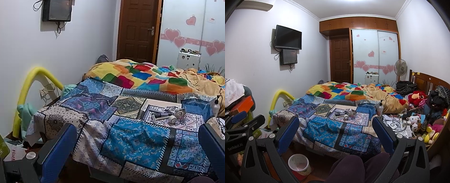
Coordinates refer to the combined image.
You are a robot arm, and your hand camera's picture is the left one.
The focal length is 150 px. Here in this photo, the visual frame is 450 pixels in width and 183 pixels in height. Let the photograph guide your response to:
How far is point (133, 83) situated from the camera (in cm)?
113.1

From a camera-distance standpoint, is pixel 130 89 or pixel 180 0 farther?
pixel 180 0

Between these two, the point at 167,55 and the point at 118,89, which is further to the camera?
the point at 167,55

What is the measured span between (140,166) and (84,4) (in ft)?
6.810

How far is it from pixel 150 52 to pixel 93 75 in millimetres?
2272

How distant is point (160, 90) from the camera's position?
97.2cm

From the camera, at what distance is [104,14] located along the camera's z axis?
2.497 meters

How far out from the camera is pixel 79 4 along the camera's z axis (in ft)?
5.644

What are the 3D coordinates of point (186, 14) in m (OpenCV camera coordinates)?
(1.251, -1.352, 2.058)

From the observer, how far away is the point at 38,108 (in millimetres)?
1400

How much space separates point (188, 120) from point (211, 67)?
7.211 feet

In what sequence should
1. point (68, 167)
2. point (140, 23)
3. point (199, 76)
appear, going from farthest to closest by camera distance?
point (140, 23) → point (199, 76) → point (68, 167)

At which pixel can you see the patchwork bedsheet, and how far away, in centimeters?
(137, 139), 59.7 centimeters

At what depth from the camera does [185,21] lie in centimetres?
210.8

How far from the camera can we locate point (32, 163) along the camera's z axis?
0.077 meters

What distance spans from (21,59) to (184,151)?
136.5cm

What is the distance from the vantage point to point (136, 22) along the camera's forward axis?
9.768 feet

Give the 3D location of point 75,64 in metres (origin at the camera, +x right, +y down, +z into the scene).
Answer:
(-0.538, -0.373, 1.998)
